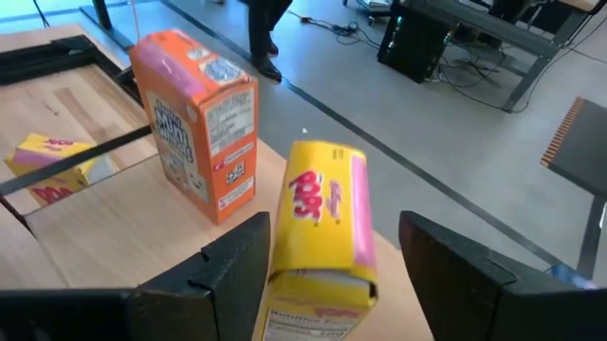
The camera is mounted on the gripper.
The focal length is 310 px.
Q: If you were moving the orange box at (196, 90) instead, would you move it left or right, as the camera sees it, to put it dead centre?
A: right
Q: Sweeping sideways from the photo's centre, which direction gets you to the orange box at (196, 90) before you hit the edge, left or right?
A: left
